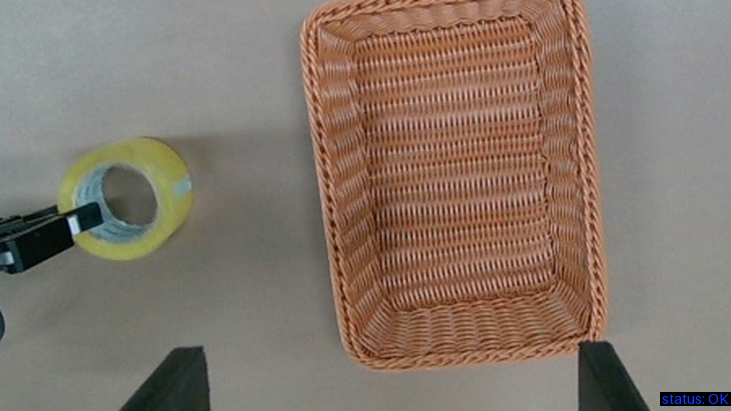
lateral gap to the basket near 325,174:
left 83mm
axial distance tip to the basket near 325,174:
391mm
